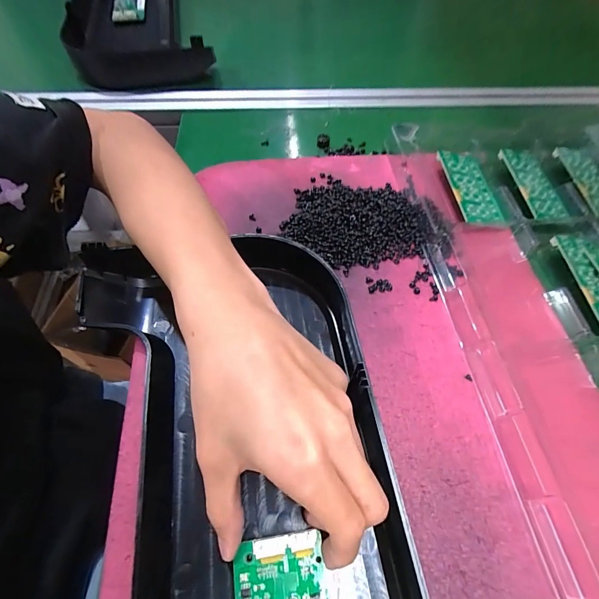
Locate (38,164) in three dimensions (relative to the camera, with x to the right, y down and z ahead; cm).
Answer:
(-17.7, -9.2, 24.3)

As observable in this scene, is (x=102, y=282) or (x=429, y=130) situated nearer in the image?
(x=102, y=282)

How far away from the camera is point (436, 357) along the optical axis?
0.271 m

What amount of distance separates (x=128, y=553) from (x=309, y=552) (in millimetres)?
104

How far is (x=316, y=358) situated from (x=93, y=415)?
29.9cm

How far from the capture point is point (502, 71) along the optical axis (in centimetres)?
101.0

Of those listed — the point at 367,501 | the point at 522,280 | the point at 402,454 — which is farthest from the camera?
the point at 522,280

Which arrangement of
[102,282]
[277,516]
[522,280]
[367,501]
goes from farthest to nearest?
[522,280] > [102,282] > [277,516] > [367,501]

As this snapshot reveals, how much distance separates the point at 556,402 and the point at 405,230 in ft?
0.575

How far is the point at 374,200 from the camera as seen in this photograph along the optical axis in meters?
0.335

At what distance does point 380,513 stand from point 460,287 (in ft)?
0.643

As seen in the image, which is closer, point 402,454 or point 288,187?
point 402,454

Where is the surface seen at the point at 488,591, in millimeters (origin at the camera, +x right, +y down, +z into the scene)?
(105, 162, 199)

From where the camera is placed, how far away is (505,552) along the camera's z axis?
0.209 meters

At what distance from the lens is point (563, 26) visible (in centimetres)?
97.9

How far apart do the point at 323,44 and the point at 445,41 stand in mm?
463

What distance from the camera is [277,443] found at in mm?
157

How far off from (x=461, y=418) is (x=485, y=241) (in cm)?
16.7

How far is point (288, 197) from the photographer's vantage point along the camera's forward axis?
1.149ft

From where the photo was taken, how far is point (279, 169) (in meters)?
0.367

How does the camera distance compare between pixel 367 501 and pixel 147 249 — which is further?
pixel 147 249

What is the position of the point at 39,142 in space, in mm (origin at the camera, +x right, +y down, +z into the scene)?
(-177, -107, 244)

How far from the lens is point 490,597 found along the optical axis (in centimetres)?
19.8
